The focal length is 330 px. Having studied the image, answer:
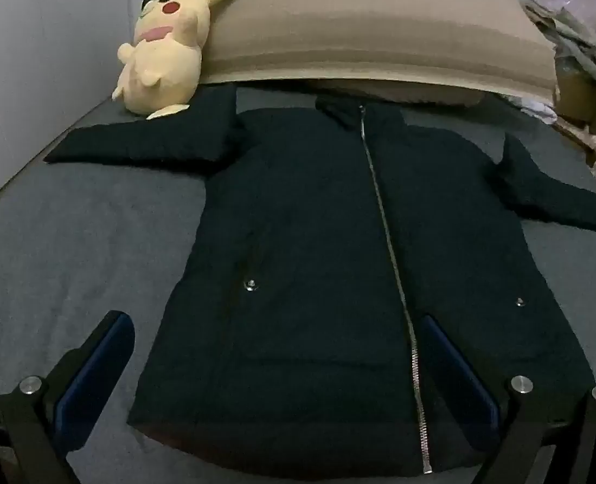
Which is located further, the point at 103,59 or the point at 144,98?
the point at 103,59

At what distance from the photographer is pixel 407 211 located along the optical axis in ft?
1.33

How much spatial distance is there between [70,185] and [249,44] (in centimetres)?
48.6

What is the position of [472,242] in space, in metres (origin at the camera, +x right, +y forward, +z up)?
(0.216, 0.375, -0.004)

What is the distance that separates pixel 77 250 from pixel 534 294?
52.7 centimetres

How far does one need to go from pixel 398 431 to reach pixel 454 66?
71.2 centimetres

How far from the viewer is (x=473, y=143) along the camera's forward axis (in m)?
0.62

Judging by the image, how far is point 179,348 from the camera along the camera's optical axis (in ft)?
0.77

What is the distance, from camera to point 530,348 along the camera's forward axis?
0.27m

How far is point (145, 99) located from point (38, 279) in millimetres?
403

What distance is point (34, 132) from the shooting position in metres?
0.99

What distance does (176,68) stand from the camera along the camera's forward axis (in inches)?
20.98

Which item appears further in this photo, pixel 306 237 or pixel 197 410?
pixel 306 237

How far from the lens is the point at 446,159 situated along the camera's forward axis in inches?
20.09

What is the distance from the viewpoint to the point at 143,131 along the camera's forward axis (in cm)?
44.4

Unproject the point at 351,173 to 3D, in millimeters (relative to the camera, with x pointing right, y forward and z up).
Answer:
(75, 451, 93)

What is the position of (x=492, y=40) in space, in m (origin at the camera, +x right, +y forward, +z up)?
(0.452, 0.558, 0.437)

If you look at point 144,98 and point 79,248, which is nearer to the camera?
point 79,248

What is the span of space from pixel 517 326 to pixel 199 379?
0.30 metres

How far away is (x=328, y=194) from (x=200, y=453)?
1.025 feet

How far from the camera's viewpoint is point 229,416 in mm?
203

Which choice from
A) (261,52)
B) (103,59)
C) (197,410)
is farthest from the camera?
(103,59)

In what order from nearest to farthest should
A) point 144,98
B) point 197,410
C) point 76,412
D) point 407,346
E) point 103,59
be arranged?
point 76,412, point 197,410, point 407,346, point 144,98, point 103,59
